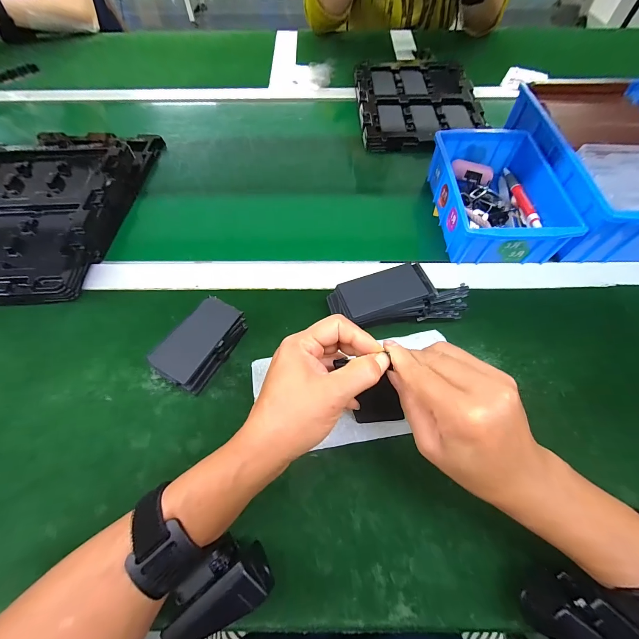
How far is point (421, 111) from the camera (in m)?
0.545
